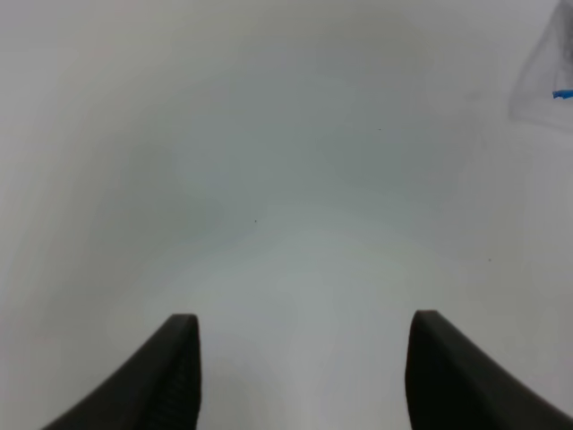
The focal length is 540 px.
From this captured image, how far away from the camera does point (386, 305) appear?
40.8 cm

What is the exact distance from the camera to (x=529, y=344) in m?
0.395

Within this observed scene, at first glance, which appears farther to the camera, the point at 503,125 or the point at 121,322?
the point at 503,125

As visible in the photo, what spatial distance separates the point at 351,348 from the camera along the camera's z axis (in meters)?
0.388

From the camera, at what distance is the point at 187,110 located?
1.657ft

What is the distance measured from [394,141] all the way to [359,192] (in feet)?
0.222

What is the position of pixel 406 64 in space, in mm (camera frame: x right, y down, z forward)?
(114, -153, 546)

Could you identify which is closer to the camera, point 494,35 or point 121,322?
point 121,322

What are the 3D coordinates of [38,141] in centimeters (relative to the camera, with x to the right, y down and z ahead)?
(-22.2, -6.8, 47.9)

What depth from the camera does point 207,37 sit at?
0.557 m

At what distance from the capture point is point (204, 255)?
425 mm

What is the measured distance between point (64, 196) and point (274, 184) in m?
0.173

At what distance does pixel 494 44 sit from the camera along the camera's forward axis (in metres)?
0.564

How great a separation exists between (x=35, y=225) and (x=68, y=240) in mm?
32

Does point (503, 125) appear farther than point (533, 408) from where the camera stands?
Yes

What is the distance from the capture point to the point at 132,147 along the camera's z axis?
1.575 feet

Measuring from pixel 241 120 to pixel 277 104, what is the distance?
0.040 metres

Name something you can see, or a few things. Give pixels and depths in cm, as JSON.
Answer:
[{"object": "bag", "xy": [546, 81], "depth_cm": 54.1}]
